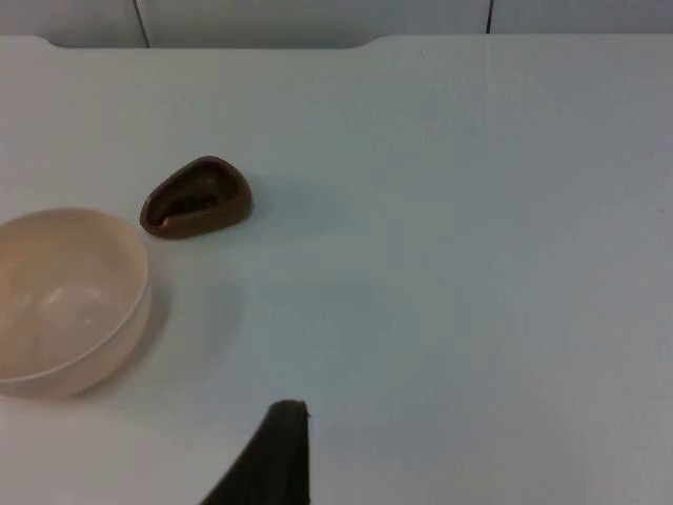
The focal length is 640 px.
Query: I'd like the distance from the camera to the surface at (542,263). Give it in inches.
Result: ~19.8 inches.
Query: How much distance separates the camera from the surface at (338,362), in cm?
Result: ~45.3 centimetres.
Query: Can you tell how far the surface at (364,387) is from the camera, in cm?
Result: ~43.9 centimetres.
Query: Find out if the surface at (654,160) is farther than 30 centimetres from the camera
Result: Yes.
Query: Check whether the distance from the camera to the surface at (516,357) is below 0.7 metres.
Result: Yes.
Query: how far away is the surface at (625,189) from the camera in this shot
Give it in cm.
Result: ~54.9 centimetres.
